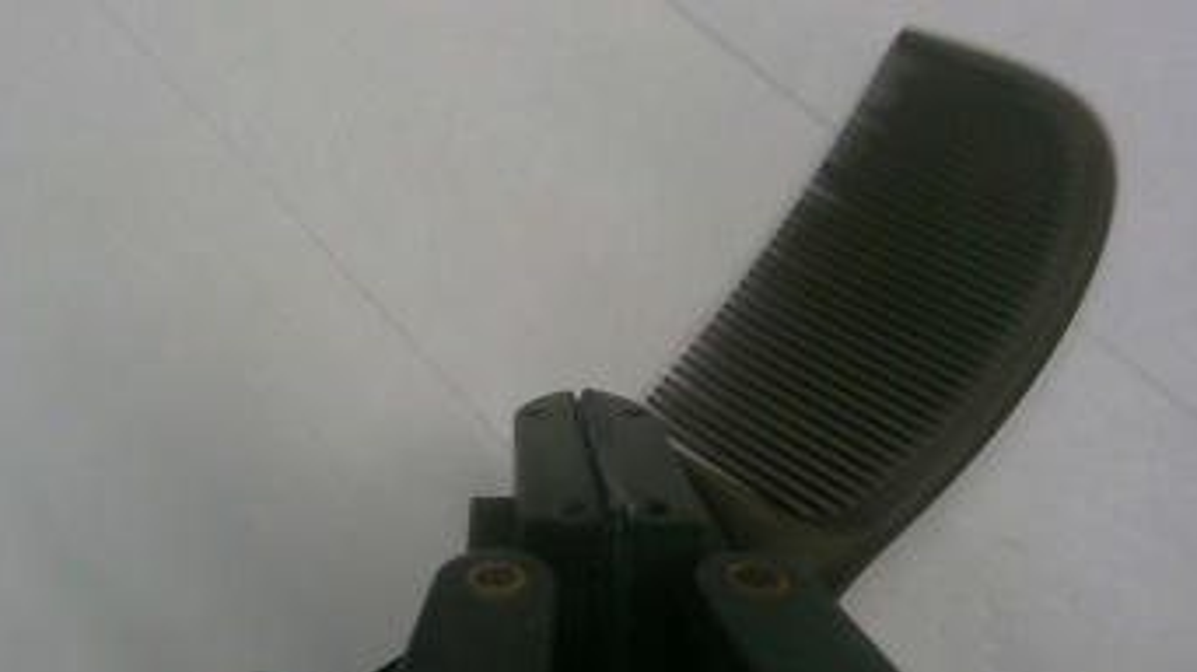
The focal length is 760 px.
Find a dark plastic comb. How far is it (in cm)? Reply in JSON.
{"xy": [890, 278], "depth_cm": 14.1}
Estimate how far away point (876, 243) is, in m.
0.143
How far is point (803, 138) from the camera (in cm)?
15.4
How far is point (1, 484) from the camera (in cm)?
15.8
